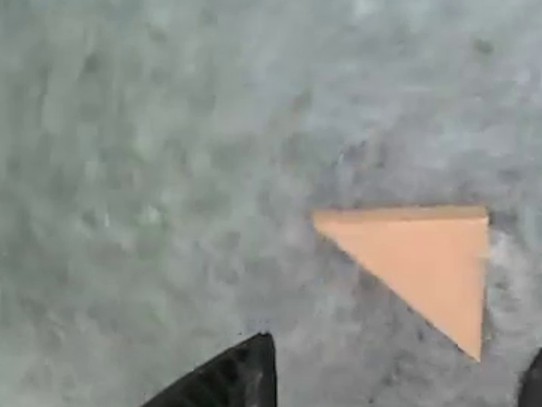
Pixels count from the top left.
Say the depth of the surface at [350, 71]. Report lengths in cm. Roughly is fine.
14 cm.

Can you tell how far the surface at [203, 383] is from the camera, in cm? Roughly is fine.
11 cm.

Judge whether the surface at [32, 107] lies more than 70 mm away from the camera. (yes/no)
Yes.

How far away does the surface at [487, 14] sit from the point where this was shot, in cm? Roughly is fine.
13 cm.

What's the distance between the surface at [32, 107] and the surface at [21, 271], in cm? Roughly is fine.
4 cm.

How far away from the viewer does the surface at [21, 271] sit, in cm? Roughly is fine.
17 cm.

